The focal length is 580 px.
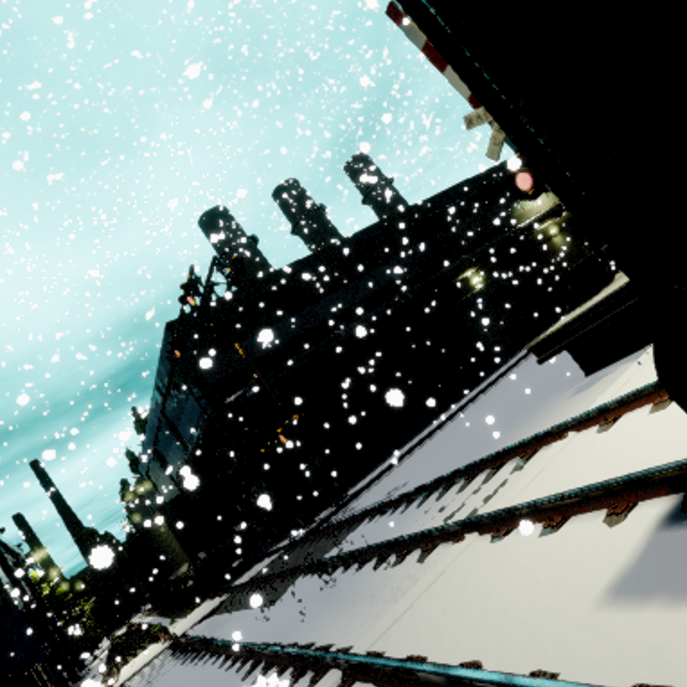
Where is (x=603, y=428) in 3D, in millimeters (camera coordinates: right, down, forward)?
(3080, 1020, 6609)

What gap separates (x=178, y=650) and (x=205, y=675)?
6.11 metres

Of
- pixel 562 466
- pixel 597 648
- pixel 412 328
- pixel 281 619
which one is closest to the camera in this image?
pixel 597 648

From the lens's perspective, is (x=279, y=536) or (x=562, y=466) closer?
(x=562, y=466)

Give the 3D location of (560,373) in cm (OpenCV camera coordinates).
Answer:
(604, 85, 1557)

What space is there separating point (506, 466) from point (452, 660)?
503cm

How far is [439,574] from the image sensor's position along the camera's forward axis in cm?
593

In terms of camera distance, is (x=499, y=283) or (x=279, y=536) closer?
(x=279, y=536)

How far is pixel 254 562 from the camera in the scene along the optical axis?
24.4 metres

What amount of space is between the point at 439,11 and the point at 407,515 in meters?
9.72

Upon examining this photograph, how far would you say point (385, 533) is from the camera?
11074mm

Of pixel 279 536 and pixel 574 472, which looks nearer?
pixel 574 472

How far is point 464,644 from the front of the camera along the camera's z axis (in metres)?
4.12

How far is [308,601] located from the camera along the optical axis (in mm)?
10697

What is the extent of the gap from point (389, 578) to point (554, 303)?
31.8 metres

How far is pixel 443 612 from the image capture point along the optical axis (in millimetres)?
4976

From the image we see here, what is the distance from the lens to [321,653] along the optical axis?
18.7 ft

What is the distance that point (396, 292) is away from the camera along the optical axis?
31835 mm

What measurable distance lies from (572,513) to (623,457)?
90cm

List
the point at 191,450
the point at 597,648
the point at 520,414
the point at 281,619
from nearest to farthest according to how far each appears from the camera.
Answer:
the point at 597,648 → the point at 281,619 → the point at 520,414 → the point at 191,450

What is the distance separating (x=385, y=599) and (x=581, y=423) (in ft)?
10.8

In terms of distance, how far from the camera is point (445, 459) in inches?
619

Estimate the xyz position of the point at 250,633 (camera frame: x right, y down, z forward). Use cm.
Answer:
(-169, 544, 1091)
